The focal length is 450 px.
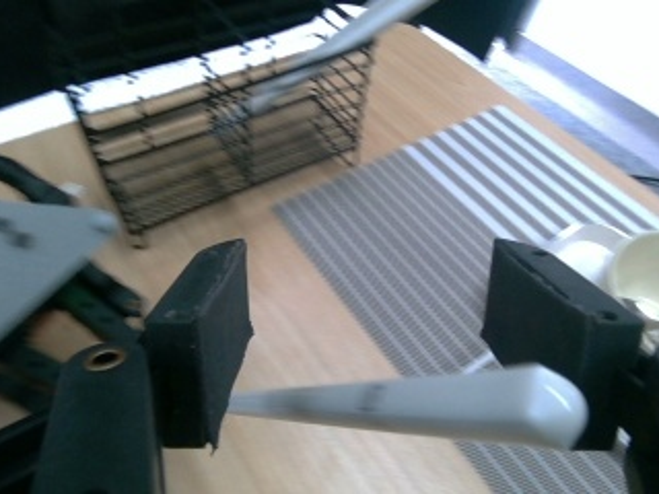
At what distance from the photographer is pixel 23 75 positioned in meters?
1.053

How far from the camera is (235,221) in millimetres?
371

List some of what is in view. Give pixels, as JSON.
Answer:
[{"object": "utensil", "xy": [429, 404]}]

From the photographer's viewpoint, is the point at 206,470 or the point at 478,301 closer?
the point at 206,470

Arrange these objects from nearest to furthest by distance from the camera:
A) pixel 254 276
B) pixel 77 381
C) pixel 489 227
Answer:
pixel 77 381, pixel 254 276, pixel 489 227

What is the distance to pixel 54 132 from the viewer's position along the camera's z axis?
41.7 centimetres

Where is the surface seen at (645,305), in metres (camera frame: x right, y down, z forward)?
(0.232, 0.043, 0.326)

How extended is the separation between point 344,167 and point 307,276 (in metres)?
0.127

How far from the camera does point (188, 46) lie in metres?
1.242

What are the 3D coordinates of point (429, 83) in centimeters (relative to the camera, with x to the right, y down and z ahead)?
(11.5, -18.9, 51.5)

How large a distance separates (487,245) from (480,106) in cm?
20.0

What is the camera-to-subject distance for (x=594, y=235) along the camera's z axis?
38.1 centimetres

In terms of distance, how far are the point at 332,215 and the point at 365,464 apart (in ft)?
0.642

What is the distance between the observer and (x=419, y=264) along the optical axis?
1.177 feet

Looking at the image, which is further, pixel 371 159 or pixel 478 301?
pixel 371 159

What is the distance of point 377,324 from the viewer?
32.4cm

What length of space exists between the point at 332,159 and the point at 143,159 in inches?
6.78

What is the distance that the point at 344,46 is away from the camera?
309mm
